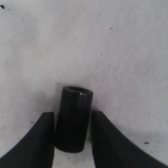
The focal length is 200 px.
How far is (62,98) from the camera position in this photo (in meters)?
0.111

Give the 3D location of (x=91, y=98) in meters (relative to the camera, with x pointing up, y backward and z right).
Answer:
(-0.008, -0.110, 0.004)

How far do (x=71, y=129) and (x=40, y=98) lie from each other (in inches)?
1.25

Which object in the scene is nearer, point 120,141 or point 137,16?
point 120,141

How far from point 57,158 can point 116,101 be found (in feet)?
0.170

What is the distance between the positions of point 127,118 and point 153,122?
0.050 feet

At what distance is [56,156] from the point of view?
0.425ft

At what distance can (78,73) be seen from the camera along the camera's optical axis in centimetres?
12.6

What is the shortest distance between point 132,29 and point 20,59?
0.072 metres

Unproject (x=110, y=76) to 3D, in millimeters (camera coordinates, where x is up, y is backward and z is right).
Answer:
(5, -126, 16)

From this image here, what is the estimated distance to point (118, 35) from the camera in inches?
4.89

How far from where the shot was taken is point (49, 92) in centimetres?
12.6

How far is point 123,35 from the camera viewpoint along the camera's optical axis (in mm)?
124

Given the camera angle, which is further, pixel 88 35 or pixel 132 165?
pixel 88 35

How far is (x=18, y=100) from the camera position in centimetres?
12.6

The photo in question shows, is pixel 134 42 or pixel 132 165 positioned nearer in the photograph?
pixel 132 165

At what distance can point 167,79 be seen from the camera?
12.7 cm
